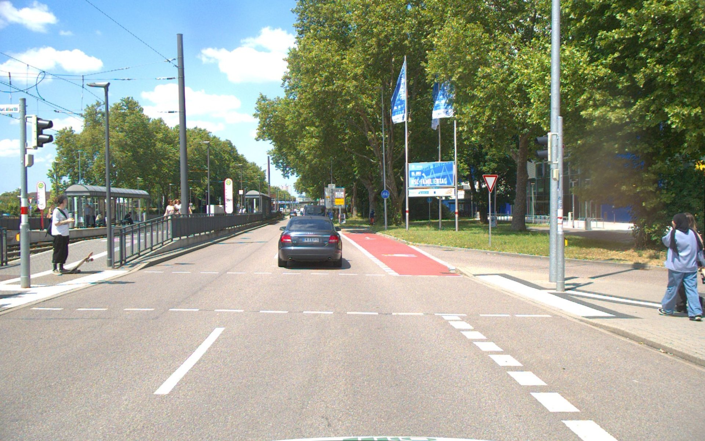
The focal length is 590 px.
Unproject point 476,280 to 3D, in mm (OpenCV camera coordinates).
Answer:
(2810, 1445, 14078)

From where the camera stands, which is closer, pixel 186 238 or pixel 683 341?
pixel 683 341

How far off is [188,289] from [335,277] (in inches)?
146

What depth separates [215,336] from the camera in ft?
23.8

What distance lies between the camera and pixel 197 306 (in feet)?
31.2

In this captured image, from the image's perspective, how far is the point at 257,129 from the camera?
66.1 m

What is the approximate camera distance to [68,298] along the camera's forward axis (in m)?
10.3

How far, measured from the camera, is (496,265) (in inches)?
727

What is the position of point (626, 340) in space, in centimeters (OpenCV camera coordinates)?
(336, 147, 742)

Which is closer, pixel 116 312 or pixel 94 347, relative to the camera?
pixel 94 347

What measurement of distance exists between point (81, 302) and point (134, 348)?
152 inches

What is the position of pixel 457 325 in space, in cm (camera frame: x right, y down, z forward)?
(136, 143, 817)

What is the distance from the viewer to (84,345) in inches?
263

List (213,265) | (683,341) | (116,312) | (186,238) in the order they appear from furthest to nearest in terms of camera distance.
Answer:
1. (186,238)
2. (213,265)
3. (116,312)
4. (683,341)

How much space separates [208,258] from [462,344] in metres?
13.8

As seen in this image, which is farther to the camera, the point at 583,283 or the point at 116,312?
the point at 583,283

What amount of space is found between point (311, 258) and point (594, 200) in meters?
12.6

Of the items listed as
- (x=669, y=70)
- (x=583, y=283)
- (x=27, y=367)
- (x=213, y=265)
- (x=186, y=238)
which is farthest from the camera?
(x=186, y=238)

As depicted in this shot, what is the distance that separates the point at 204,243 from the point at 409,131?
25383 millimetres

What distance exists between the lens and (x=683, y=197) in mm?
21071

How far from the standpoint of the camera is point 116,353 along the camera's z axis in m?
6.31

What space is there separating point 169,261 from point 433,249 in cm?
1153

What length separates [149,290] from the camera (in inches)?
452
